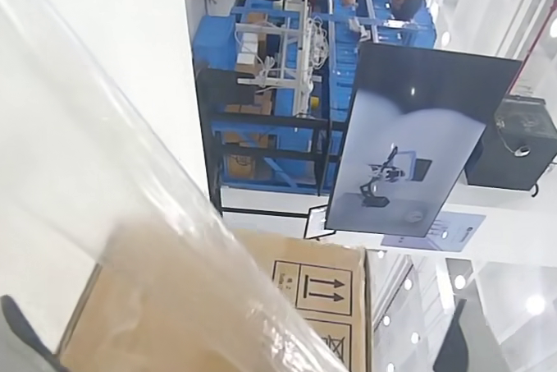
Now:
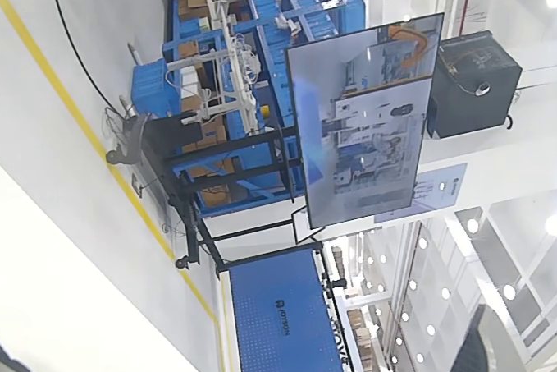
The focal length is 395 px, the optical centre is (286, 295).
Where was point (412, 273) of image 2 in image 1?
[389, 309]
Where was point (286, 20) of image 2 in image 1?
[359, 24]
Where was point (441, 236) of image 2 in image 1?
[427, 283]
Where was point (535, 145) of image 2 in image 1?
[549, 221]
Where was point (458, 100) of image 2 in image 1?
[496, 154]
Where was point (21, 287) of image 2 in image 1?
[166, 96]
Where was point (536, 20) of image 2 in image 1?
out of view
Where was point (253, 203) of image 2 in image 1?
[275, 187]
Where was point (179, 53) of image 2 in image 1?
[247, 19]
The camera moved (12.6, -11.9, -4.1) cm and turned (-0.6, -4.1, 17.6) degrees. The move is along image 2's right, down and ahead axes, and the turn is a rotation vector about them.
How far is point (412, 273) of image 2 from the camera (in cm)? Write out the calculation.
Same point in image 1: (389, 309)
Lens distortion: small
Without the rotation = (389, 309) rotated by (0.6, 4.1, -17.6) degrees = (418, 268)
Shift in x = 418 - 412 = 6 px, too small to triangulate
Depth ≈ 593.6 cm
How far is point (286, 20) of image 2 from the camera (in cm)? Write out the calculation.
Same point in image 1: (359, 24)
Lens distortion: too large to triangulate
Depth ≈ 366.4 cm
